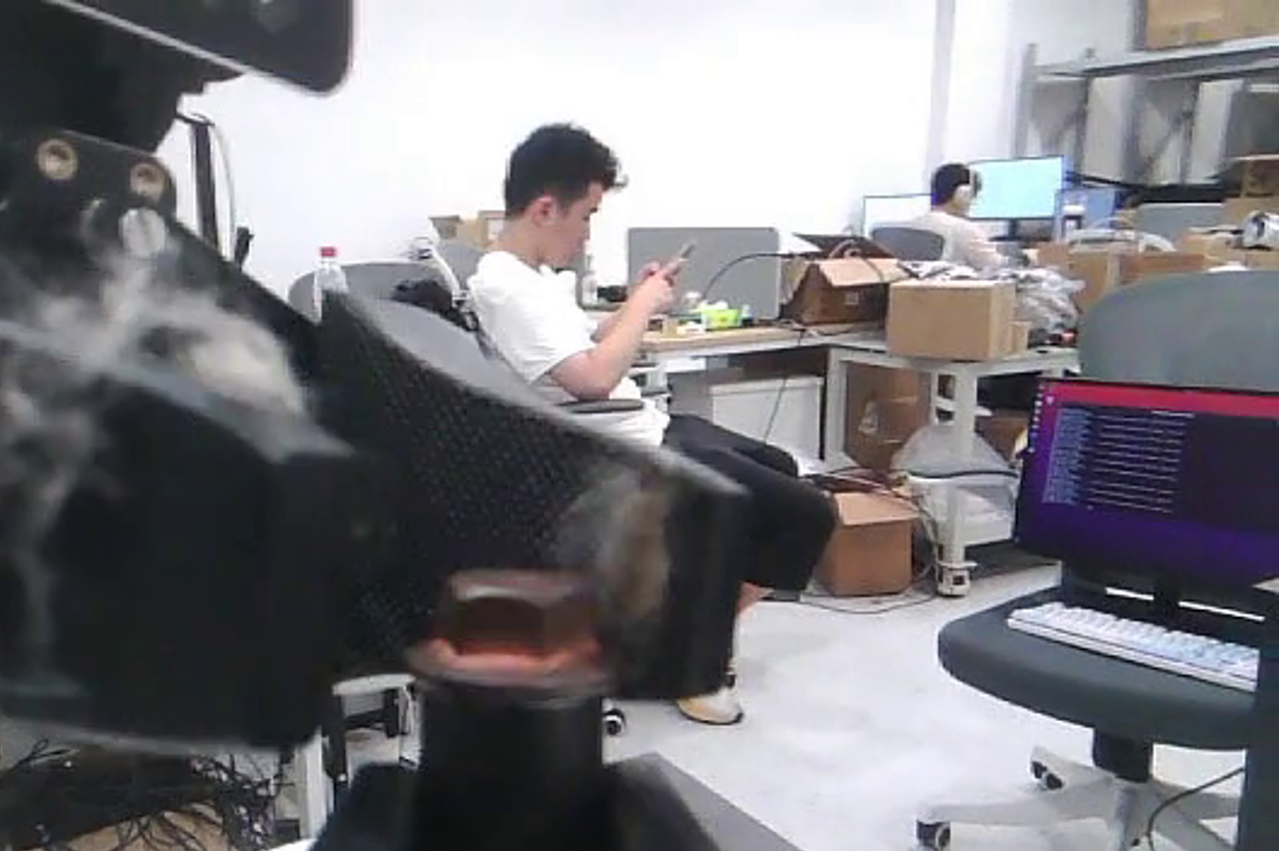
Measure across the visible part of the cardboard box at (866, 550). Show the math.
Real size ≈ 27.9 cm
Endpoints: (863, 595), (871, 494)
Apparent size = √((871 − 863)² + (595 − 494)²) = 101 px
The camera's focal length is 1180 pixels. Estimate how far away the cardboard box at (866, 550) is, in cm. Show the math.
Distance from the camera = focal length × real size ÷ apparent size = 1180 × 27.9 ÷ 101 = 326.0 cm
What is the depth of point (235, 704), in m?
0.09
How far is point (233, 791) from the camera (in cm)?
200.4
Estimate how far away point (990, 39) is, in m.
5.22
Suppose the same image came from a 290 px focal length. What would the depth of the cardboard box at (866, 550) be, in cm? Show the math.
Distance from the camera = focal length × real size ÷ apparent size = 290 × 27.9 ÷ 101 = 80.1 cm
